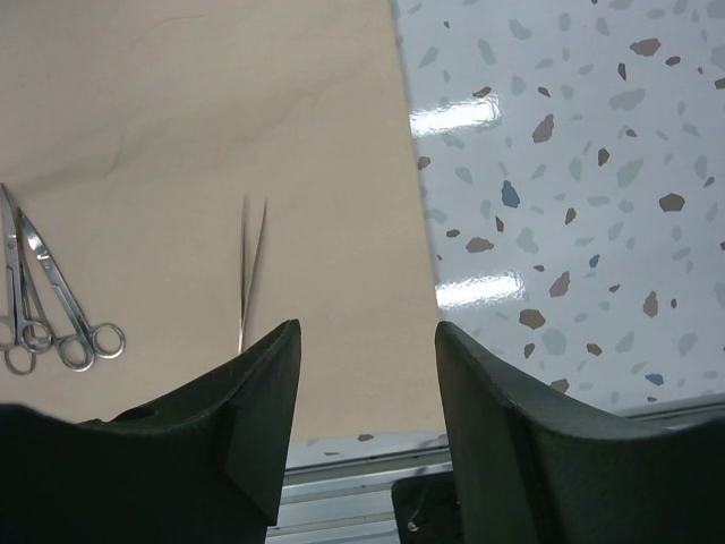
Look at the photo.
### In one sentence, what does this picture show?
It shows a robot gripper's view of metal tweezers and scissor-like tools laid on a tan sheet over a speckled table.

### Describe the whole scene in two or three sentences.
A large tan sheet covers the left part of a pale, speckled tabletop, with a pair of metal tweezers lying near its middle and some scissor-like metal instruments grouped at the left edge. Two dark gripper fingers reach in from the bottom of the view. The bare tabletop on the right shows two bright reflections of light.

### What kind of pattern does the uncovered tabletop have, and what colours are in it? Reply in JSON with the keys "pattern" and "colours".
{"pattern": "terrazzo-like scattered chips", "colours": ["white", "grey-green", "brown", "blue-grey"]}

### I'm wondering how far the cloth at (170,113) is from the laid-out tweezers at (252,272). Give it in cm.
Around 13.2 centimetres

